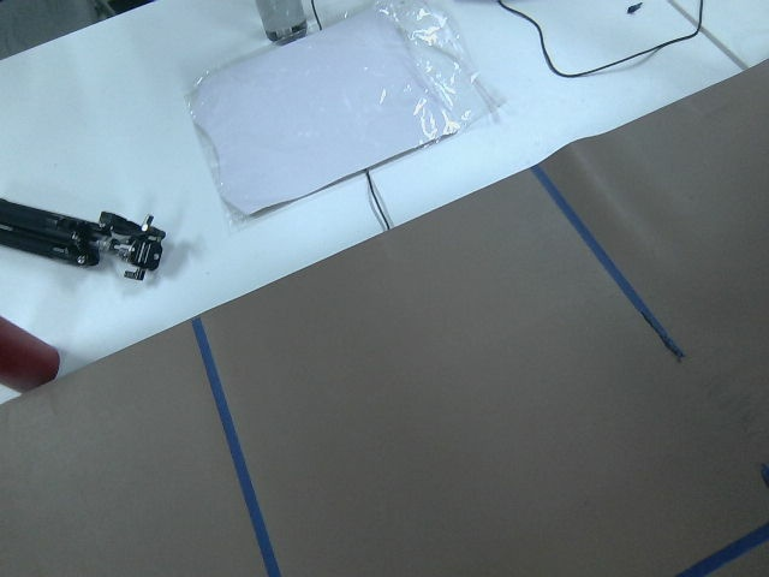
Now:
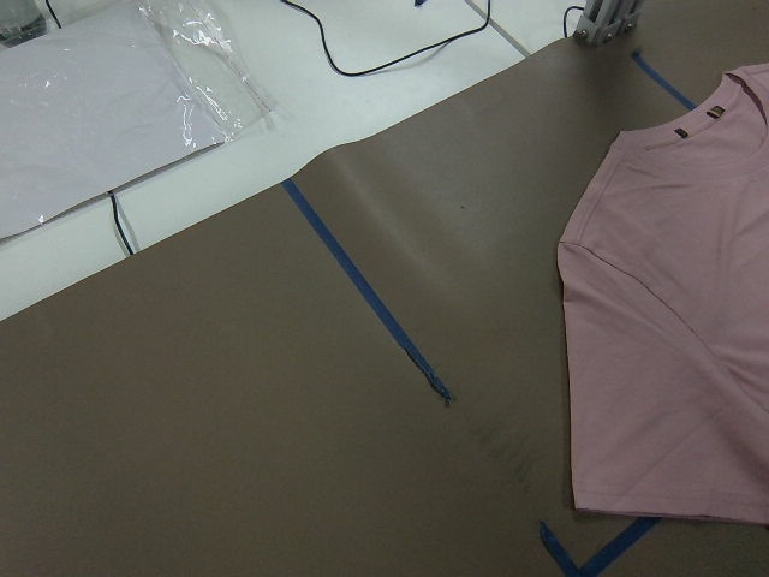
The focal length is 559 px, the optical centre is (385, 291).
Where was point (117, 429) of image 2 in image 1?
[410, 350]
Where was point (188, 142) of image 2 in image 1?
[426, 131]
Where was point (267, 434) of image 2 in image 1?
[527, 367]
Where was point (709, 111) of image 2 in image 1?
out of view
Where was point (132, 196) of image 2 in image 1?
[383, 174]
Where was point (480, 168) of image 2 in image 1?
[708, 165]
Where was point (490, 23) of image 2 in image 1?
[702, 30]
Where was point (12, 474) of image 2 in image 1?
[335, 373]
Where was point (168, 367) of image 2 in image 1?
[446, 307]
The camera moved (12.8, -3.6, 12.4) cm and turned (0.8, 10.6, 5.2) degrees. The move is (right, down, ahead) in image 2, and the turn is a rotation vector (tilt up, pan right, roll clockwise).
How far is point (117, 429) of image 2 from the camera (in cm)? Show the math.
Match in image 1: (410, 350)
Lens distortion: small
Corrected for the turn = (410, 350) rotated by (-0.8, -10.6, -5.2) degrees = (312, 361)
Parallax in x = 312 − 117 = 195 px
Pixels from centre = 312 − 385 = -73 px
Depth = (focal length × move right − pixels from centre × move ahead) / parallax = (559 × 12.8 − (-73) × 12.4) / 195 = (7155.2 − (-905.2)) / 195 = 8060.4 / 195 = 41.3 cm
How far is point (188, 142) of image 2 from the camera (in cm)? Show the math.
Match in image 1: (426, 131)
Lens distortion: small
Corrected for the turn = (426, 131) rotated by (-0.8, -10.6, -5.2) degrees = (308, 140)
Parallax in x = 308 − 188 = 120 px
Pixels from centre = 308 − 385 = -77 px
Depth = (focal length × move right − pixels from centre × move ahead) / parallax = (559 × 12.8 − (-77) × 12.4) / 120 = (7155.2 − (-954.8)) / 120 = 8110 / 120 = 67.6 cm
